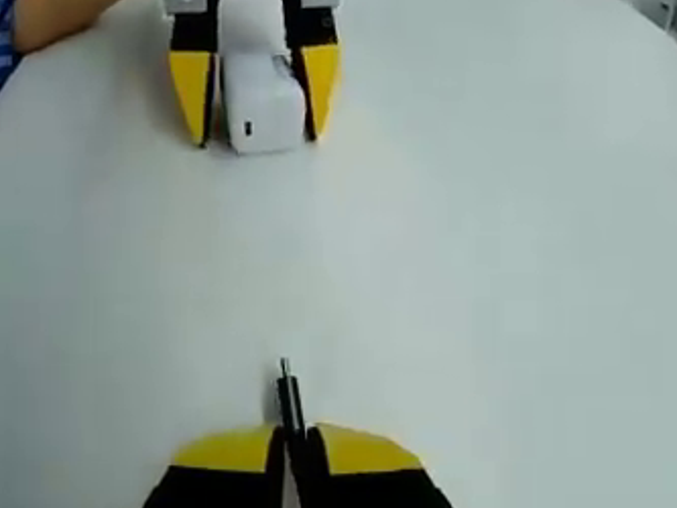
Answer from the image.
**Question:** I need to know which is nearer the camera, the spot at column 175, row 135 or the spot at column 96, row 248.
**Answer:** Closer: the spot at column 96, row 248

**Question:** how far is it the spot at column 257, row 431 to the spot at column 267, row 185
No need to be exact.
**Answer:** Best guess: 12 centimeters.

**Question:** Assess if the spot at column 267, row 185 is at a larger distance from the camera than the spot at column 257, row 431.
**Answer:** Yes.

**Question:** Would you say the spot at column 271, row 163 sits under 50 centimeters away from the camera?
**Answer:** Yes.

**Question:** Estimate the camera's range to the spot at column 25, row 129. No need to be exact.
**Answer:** Its depth is about 20 centimeters.

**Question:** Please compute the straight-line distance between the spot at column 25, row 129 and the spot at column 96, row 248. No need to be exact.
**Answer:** Approximately 12 centimeters.

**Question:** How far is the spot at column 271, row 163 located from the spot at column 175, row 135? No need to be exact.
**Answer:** About 6 centimeters, straight-line.

